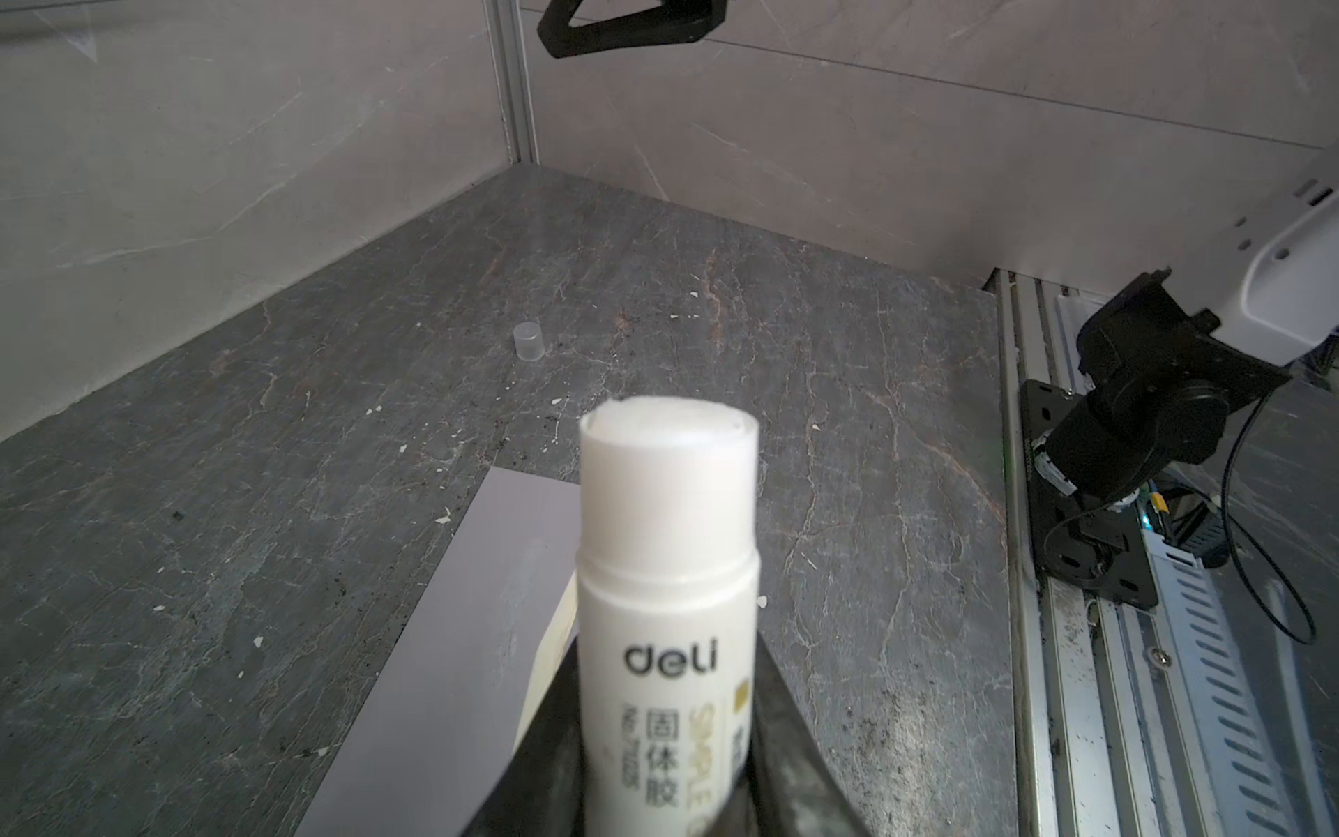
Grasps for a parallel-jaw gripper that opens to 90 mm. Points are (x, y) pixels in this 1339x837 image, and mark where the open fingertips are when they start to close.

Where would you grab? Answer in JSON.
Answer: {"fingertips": [[506, 351], [554, 342]]}

